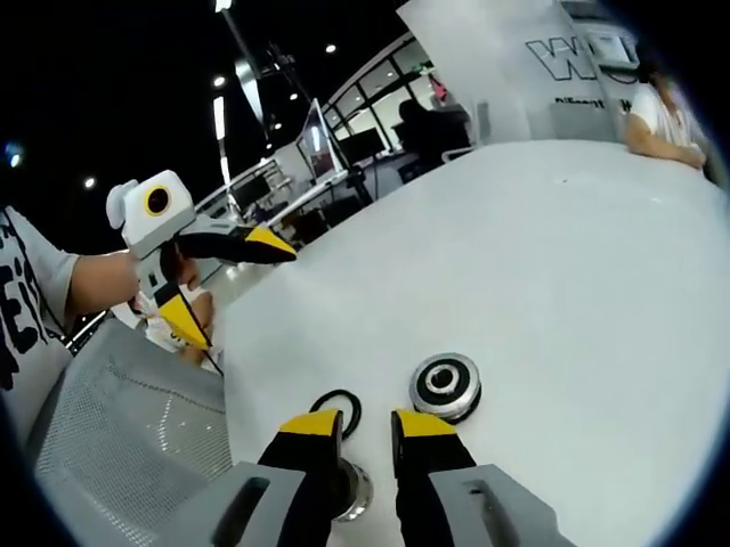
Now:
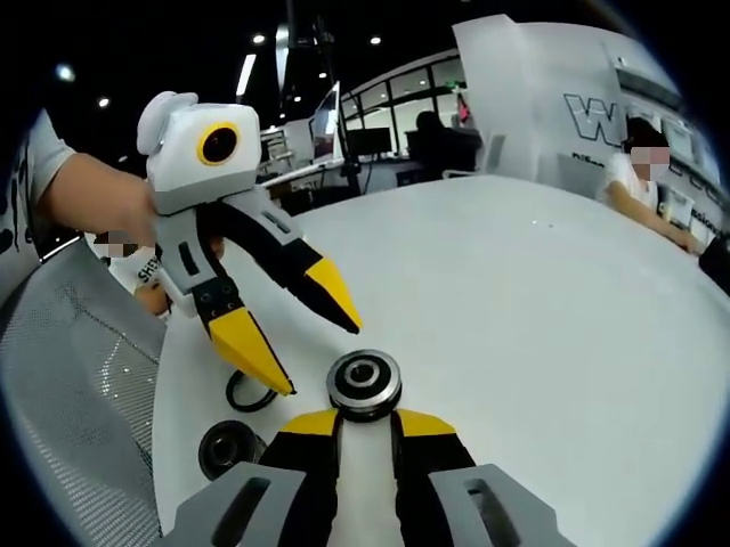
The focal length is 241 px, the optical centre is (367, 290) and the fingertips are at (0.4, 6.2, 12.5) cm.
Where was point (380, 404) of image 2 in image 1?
[464, 406]
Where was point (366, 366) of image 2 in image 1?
[445, 371]
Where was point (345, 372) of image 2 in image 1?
[425, 380]
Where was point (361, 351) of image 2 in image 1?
[436, 356]
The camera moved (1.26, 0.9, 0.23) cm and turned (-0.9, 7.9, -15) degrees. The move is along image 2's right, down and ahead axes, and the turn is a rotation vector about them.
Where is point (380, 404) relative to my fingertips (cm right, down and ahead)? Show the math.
In image 1: (464, 406)
Lens distortion: too large to triangulate
Depth by eye ≈ 11.4 cm
Right of the camera ≈ 0.7 cm
Down from the camera ≈ 5.8 cm
From the fingertips = (right, down, depth) − fingertips = (0.7, 5.8, 11.4) − (0.4, 6.2, 12.5) = (0.3, -0.4, -1.1) cm
Between the fingers? yes
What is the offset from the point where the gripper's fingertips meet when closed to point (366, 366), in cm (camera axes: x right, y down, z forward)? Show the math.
In image 1: (445, 371)
Lens distortion: too large to triangulate
Depth by eye ≈ 13.2 cm
Right of the camera = (x − centre x) × depth / focal length = (366 − 367) × 13.2 / 241 = -0.1 cm
Down from the camera = (y − centre y) × depth / focal length = (366 − 290) × 13.2 / 241 = 4.2 cm
From the fingertips = (right, down, depth) − fingertips = (-0.1, 4.2, 13.2) − (0.4, 6.2, 12.5) = (-0.5, -2.0, 0.7) cm
Between the fingers? no
